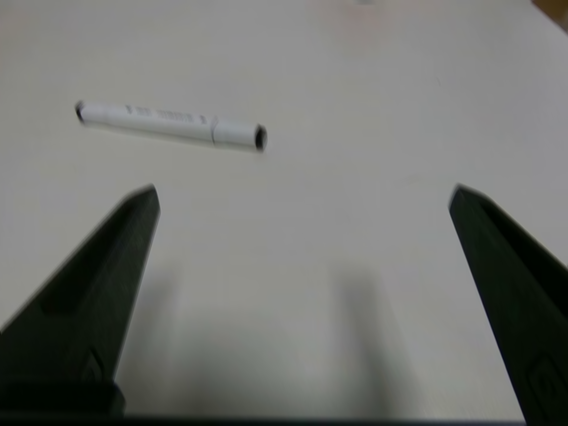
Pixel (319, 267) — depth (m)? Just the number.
0.199
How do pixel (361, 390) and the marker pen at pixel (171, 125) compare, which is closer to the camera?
pixel (361, 390)
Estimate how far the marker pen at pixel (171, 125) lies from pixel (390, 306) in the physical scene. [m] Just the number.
0.183
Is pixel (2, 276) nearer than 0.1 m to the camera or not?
No
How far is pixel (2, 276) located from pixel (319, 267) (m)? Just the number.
0.164
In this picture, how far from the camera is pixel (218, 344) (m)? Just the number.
0.171
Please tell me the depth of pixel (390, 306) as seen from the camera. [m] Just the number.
0.185
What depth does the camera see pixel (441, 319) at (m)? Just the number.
0.180
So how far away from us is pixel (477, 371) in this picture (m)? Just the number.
0.164
